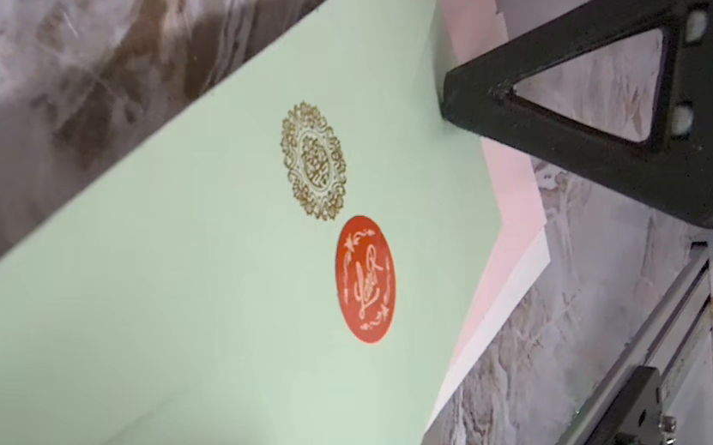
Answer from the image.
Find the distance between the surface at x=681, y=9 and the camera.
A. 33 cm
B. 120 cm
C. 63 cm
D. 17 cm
D.
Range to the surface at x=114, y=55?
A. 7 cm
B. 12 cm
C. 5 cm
B.
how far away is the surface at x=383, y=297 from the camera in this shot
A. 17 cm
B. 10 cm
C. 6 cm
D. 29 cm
A.
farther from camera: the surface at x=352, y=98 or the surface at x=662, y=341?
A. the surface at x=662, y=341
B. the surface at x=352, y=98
A.
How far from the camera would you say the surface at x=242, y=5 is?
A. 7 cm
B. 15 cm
B.
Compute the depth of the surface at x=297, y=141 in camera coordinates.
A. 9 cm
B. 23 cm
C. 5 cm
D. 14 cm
D.
